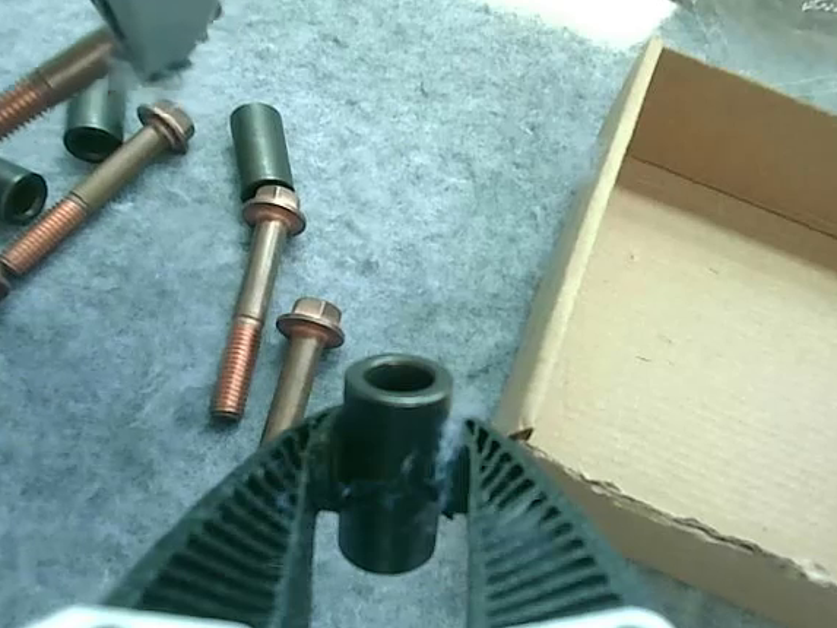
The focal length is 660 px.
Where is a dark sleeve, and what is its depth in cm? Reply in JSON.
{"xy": [396, 453], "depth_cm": 10.6}
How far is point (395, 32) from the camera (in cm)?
28.0
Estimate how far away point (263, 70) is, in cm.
25.6
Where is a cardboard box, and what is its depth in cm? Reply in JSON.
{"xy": [764, 358], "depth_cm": 22.4}
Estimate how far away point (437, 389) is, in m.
0.11
